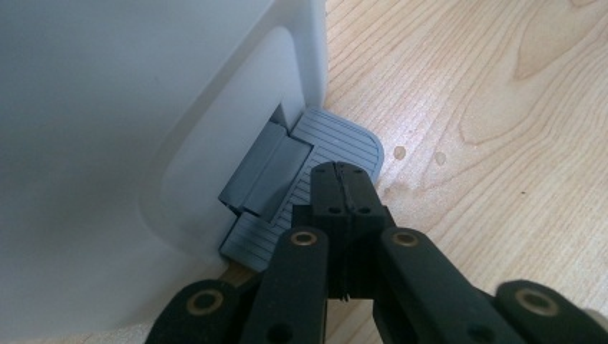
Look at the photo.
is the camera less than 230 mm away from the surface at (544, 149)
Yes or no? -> Yes
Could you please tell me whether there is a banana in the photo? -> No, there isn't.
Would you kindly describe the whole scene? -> A black gripper reaches in from the bottom of the view toward a grey ribbed pedal. The pedal sits at the base of a large, smooth white object. Light wood-grain flooring or a similar surface fills the right side.
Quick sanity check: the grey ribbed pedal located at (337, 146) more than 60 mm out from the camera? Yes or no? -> Yes
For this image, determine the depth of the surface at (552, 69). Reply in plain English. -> The camera's distance to the surface at (552, 69) comes out to 136 mm.
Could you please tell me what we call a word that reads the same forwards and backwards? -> A palindrome.
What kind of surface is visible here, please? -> The surface has a light wood-grain finish.
